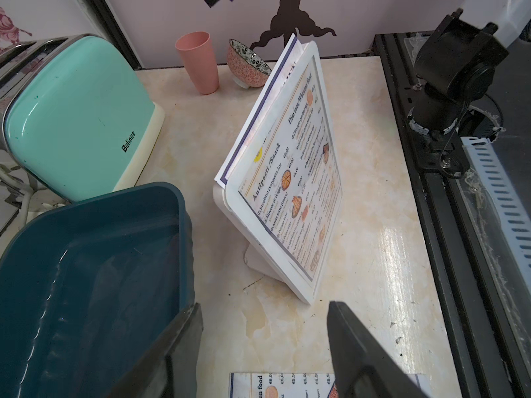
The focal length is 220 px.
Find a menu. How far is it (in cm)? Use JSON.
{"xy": [291, 192], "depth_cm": 19.6}
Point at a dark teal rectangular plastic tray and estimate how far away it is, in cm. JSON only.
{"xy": [90, 286], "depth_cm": 33.1}
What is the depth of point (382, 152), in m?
0.39
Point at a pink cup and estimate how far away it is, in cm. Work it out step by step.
Pixel: (207, 78)
Edges: (185, 67), (215, 59)
Size in the image = √((215 − 185)² + (67 − 59)²) = 31 px
Physical size ≈ 7.0 cm
Distance from the camera = focal length × physical size / size in the image = 220 × 7.0 / 31 = 49.7 cm
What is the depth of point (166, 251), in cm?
34.6
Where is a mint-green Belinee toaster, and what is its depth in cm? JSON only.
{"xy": [79, 119], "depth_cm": 32.1}
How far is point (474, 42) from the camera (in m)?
0.27
